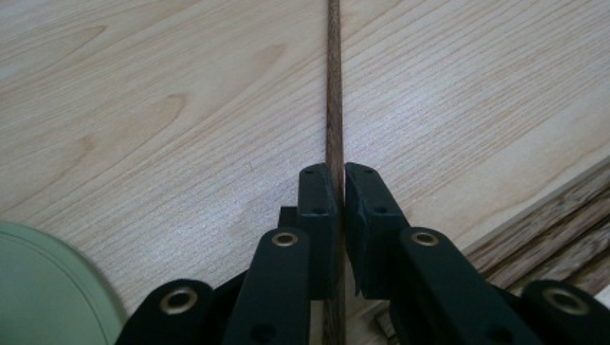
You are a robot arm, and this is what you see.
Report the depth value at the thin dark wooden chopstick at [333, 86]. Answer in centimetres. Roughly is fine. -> 13 centimeters
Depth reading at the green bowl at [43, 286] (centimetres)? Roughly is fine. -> 10 centimeters
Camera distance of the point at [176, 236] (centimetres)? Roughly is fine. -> 11 centimeters
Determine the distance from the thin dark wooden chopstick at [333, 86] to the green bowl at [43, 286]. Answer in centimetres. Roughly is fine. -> 13 centimeters
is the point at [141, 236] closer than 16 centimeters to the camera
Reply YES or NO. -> YES
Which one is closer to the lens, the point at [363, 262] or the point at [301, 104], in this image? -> the point at [363, 262]
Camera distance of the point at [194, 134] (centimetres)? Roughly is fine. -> 13 centimeters
